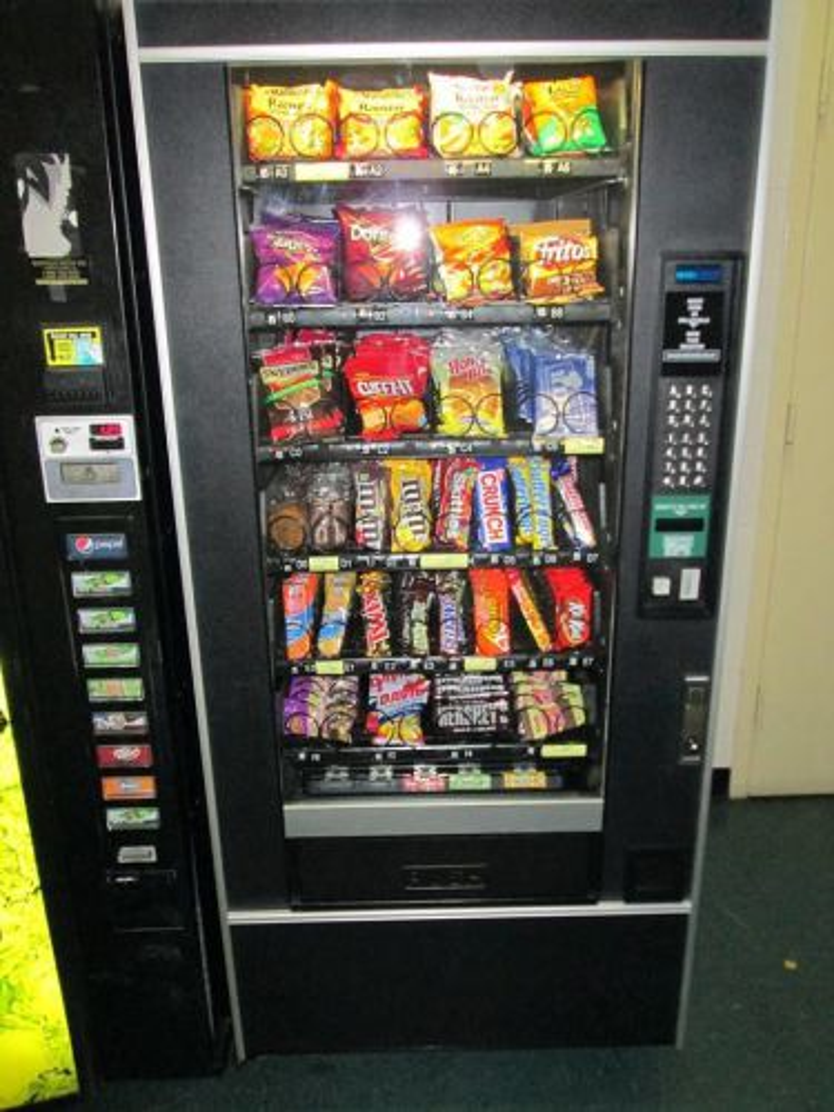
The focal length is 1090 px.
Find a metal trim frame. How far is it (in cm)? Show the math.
Location: (457, 50)
Opposite edges: (141, 54), (763, 50)
Apparent span = √((763 - 141)² + (54 - 50)²) = 622 px
Actual span ≈ 89.0 cm
Depth = focal length · actual span / apparent span = 1090 · 89.0 / 622 = 156.0 cm
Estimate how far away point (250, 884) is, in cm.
191.6
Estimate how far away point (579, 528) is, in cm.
191.7
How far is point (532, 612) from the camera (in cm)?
197.9
